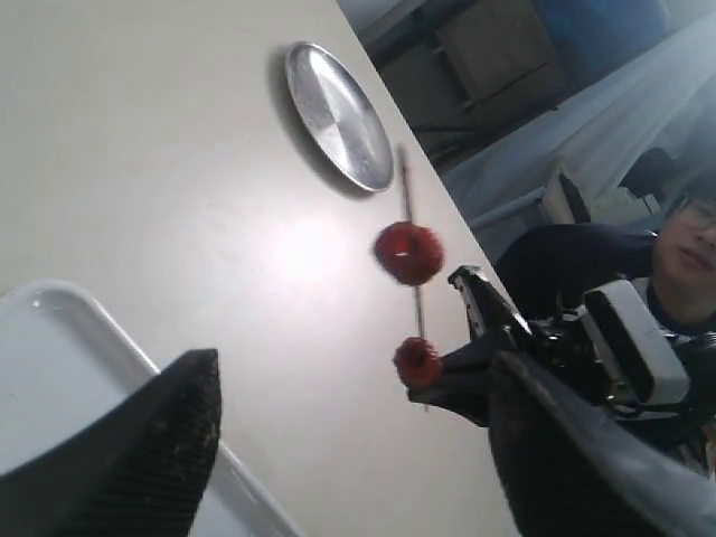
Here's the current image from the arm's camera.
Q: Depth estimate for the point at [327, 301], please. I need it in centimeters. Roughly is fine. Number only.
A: 50
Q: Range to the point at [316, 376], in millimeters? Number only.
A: 450
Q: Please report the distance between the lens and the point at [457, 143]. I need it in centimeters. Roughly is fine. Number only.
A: 220
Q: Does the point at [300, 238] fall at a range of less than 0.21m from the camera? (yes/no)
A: No.
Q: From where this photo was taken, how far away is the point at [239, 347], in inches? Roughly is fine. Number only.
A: 16
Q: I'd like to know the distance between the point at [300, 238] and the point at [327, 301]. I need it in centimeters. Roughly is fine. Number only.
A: 6
